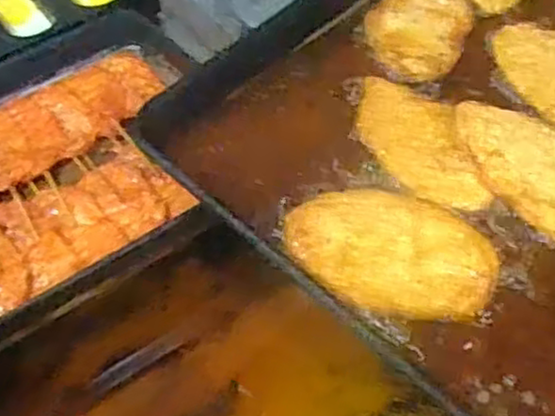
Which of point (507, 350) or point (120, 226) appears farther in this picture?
point (120, 226)

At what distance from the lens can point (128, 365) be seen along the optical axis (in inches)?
27.69

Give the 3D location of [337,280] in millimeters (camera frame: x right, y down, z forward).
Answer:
(38, 46, 444)

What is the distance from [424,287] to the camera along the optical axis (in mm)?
439

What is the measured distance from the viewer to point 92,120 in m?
0.838

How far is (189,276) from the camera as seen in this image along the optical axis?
2.367 ft

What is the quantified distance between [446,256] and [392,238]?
37mm

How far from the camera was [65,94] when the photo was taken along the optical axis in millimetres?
885

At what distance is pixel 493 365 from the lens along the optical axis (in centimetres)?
41.2

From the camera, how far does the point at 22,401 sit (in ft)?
2.163

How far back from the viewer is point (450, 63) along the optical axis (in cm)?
56.3

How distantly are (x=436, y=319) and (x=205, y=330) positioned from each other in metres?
0.343

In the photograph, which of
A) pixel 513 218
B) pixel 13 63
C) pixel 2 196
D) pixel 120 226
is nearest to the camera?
pixel 513 218

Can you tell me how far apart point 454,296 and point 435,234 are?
0.153 ft

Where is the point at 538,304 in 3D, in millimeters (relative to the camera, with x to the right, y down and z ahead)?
(161, 60, 424)

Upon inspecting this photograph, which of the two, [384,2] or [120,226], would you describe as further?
[120,226]

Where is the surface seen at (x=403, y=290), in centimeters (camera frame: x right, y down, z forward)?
(7.9, 5.2, 43.9)

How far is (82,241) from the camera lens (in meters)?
0.688

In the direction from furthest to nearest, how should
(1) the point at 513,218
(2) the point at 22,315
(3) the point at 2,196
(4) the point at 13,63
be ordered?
(4) the point at 13,63 > (3) the point at 2,196 > (2) the point at 22,315 > (1) the point at 513,218

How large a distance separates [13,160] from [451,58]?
19.86 inches

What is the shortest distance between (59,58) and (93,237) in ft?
1.169

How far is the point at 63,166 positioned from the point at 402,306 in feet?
1.626

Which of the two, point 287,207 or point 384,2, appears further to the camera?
point 384,2
